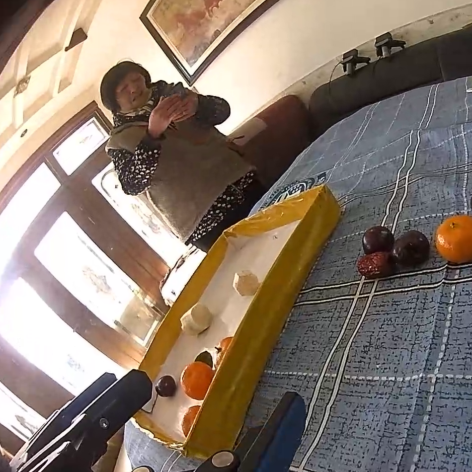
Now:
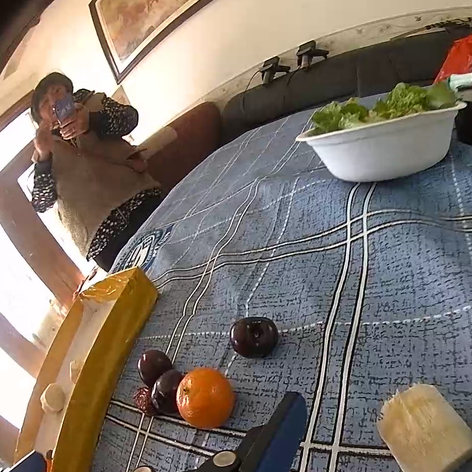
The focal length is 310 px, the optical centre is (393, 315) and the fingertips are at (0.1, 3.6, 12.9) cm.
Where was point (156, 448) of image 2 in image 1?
[390, 299]
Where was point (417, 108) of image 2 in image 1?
out of view
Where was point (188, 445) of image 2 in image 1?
[438, 282]
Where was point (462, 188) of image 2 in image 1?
out of view
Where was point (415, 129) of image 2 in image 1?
out of view
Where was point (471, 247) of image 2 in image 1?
out of view
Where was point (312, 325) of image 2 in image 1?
out of view
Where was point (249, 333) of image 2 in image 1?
out of view
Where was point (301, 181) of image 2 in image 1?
[467, 126]
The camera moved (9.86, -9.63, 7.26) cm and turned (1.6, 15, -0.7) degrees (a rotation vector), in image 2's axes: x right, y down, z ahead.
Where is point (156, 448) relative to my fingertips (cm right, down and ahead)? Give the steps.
Same point in image 1: (390, 299)
Lens distortion: too large to triangulate
Estimated depth ~ 14.8 cm
Right of the camera ~ -16.0 cm
Down from the camera ~ 9.0 cm
From the fingertips = (right, down, depth) - fingertips = (-16.0, 9.0, 14.8) - (0.1, 3.6, 12.9) = (-16.1, 5.4, 1.9) cm
Would the fingertips close on that exact spot? no
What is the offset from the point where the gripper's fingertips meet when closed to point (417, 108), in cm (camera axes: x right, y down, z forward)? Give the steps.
Same point in image 1: out of view, so can't triangulate
Estimated depth ~ 22.3 cm
Right of the camera ~ 2.1 cm
Down from the camera ~ -17.8 cm
From the fingertips = (right, down, depth) - fingertips = (2.1, -17.8, 22.3) - (0.1, 3.6, 12.9) = (2.0, -21.4, 9.4) cm
Would the fingertips close on that exact spot? no
